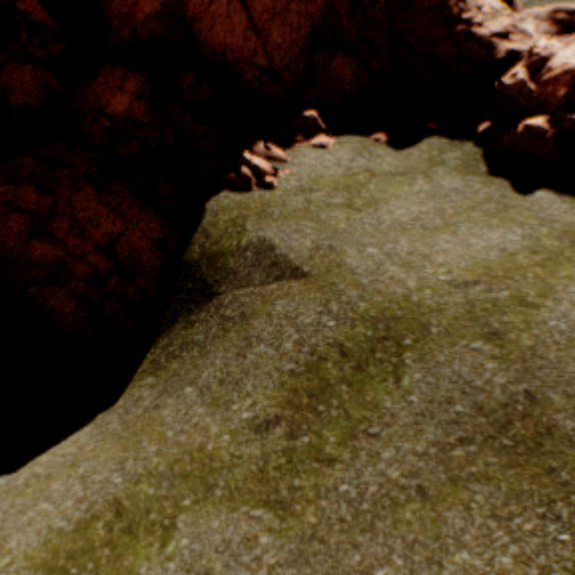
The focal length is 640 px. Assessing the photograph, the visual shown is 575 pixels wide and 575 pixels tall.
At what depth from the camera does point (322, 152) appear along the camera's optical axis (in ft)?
37.0

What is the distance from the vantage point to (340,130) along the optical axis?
12.1m

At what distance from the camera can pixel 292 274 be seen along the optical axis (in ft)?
27.6

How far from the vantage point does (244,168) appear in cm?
1029

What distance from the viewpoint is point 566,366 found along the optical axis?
6.64 metres

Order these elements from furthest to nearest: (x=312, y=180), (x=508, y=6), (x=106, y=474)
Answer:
(x=508, y=6) > (x=312, y=180) > (x=106, y=474)

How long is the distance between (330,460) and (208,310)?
3094mm

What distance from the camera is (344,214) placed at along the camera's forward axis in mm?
9582

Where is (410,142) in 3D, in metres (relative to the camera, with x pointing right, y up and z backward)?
(2.11, 2.43, -11.72)

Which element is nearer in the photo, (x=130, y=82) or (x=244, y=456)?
(x=244, y=456)

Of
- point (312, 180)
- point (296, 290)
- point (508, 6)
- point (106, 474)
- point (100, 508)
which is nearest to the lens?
point (100, 508)

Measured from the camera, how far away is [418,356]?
7096mm

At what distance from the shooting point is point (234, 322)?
8.18 metres

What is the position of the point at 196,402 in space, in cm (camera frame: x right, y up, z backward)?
(-108, -138, -736)

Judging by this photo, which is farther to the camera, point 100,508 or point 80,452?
point 80,452

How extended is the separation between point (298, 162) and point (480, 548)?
7.04m

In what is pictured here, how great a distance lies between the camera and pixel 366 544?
18.6 ft

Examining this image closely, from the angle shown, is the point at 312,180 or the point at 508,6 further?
the point at 508,6

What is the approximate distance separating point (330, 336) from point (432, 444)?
5.89 ft

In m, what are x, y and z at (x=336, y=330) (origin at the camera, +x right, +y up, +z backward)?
(0.56, -0.55, -7.55)

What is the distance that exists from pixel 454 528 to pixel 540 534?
736 millimetres

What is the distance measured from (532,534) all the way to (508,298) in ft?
9.58

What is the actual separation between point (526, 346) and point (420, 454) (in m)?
1.71
